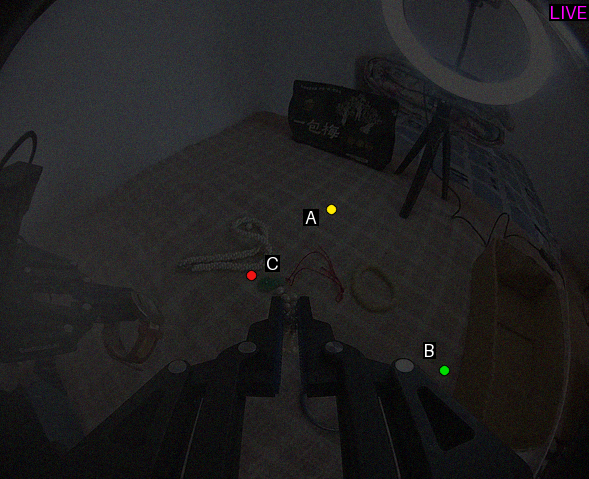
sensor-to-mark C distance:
10.0 inches
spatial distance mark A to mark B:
10.3 inches
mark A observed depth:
12.9 inches
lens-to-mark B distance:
6.6 inches
